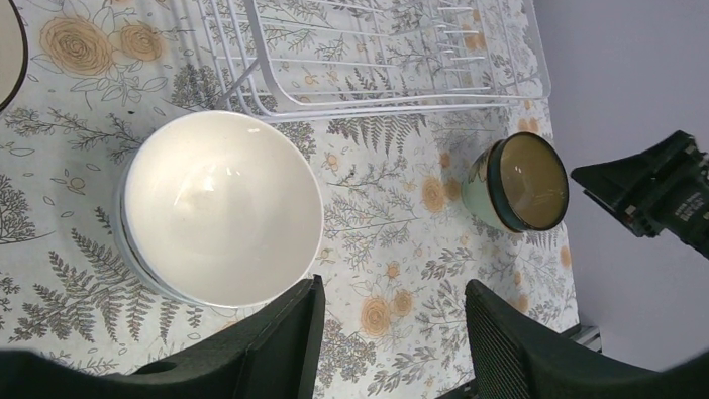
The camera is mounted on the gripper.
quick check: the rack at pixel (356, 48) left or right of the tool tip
Going by the photo, left.
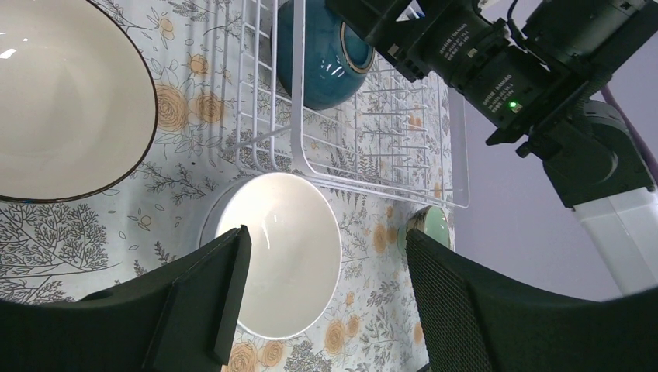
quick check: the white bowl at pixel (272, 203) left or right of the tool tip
Going by the photo, left.
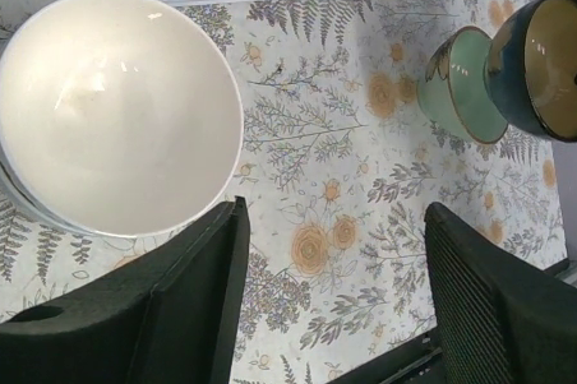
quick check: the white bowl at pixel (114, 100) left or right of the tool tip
Going by the photo, left.
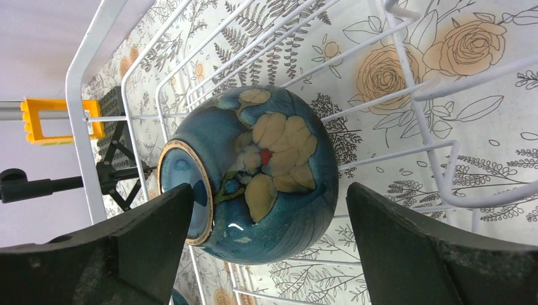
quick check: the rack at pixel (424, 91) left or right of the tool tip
Going by the photo, right.
